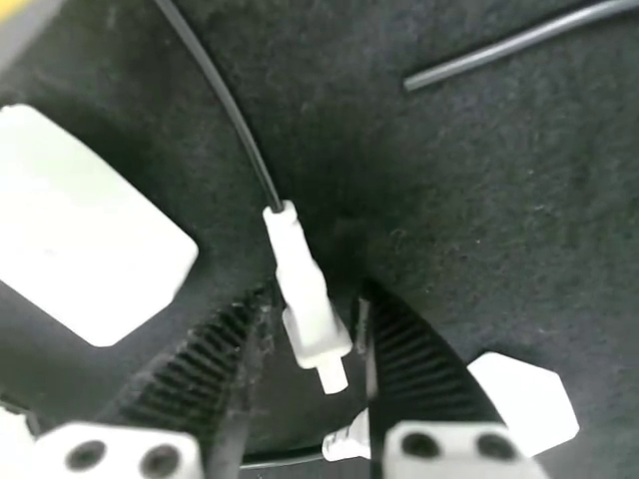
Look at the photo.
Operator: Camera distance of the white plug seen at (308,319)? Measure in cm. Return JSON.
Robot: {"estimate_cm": 11.4}
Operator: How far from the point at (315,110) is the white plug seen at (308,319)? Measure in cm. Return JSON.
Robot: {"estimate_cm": 5.2}
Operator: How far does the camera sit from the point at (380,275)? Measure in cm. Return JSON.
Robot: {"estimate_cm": 12.2}
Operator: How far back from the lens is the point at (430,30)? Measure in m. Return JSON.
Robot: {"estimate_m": 0.083}
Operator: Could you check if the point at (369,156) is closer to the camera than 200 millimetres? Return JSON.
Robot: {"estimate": true}
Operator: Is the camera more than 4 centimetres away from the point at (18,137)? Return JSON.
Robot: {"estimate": true}
